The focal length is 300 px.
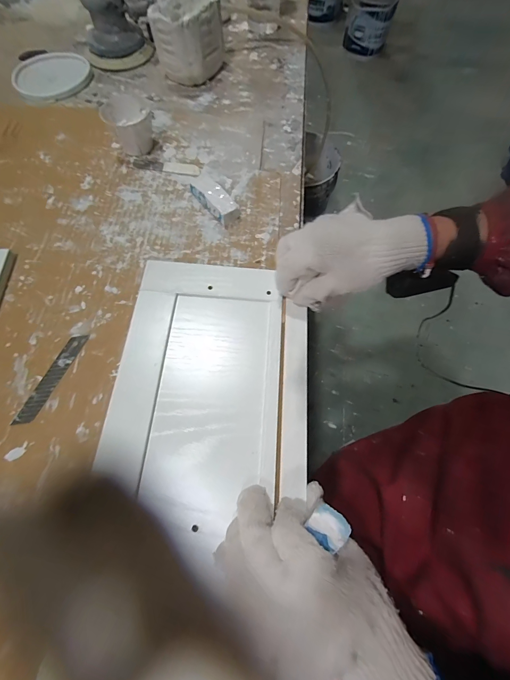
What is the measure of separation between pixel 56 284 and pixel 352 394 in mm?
998

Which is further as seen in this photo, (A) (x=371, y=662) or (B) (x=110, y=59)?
(B) (x=110, y=59)

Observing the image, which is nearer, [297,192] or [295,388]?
[295,388]

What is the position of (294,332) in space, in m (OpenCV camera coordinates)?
(0.041, -0.008, 0.310)

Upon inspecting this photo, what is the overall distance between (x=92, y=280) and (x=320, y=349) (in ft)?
3.06

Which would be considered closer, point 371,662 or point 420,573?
point 371,662

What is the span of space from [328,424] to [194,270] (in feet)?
2.89

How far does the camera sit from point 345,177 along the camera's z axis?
1543mm

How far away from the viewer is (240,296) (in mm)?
324

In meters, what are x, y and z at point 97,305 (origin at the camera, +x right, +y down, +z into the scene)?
(-0.173, -0.038, 0.332)

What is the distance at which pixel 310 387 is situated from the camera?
110.3 cm

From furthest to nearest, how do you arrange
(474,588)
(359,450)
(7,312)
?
1. (359,450)
2. (7,312)
3. (474,588)

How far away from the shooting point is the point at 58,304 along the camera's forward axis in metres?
0.33

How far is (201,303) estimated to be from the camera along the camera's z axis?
1.051 feet

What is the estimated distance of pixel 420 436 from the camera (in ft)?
1.10

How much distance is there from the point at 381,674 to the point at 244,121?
609 millimetres

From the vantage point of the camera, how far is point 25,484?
0.26 meters

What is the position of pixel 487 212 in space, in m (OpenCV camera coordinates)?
(0.204, -0.112, 0.261)

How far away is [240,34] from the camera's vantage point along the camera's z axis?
570 mm

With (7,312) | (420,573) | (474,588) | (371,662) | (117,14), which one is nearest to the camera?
(371,662)

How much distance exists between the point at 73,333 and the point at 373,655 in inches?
14.02

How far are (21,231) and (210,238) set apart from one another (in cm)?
23.2

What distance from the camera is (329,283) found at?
27.8 centimetres
